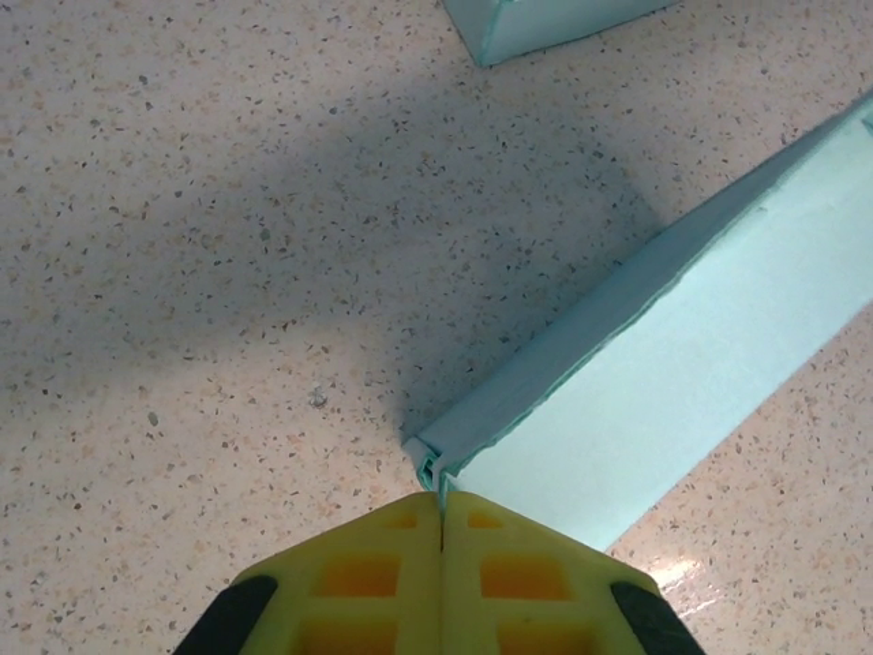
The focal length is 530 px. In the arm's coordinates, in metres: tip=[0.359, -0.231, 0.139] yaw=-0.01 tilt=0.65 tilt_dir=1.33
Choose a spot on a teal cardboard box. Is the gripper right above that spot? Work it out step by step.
Teal cardboard box: at (498, 30)
Where the gripper would land: (393, 459)
Error right in the picture ≈ 0.038 m
Error up in the picture ≈ 0.173 m
Picture right, in the arm's axes = (cos(yaw), sin(yaw)) = (cos(-0.01), sin(-0.01)) = (1.000, -0.010)
Picture up, in the arm's axes = (-sin(yaw), cos(yaw)) = (0.010, 1.000)
Move = error right × picture right + error up × picture up = 0.038 × (1.000, -0.010) + 0.173 × (0.010, 1.000) = (0.040, 0.173) m
New position = tip + move = (0.359, -0.231) + (0.040, 0.173) = (0.399, -0.058) m
Length of the move = √(0.040² + 0.173²) = 0.178 m
Lined up (within 0.02 m)? 0.178 ≥ 0.02, so no
